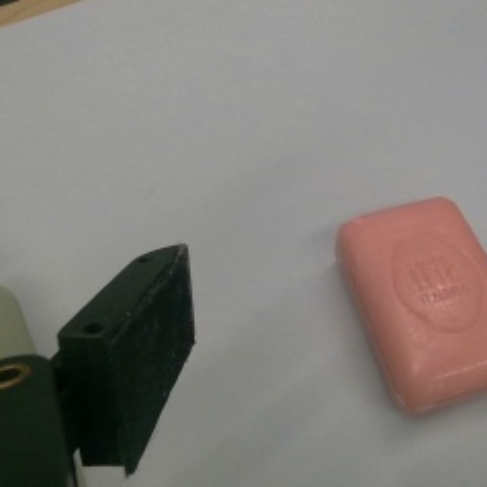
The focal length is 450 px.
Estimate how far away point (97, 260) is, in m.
0.201
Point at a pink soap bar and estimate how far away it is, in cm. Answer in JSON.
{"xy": [422, 275], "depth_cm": 16.5}
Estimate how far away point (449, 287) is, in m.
0.162
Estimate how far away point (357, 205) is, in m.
0.217
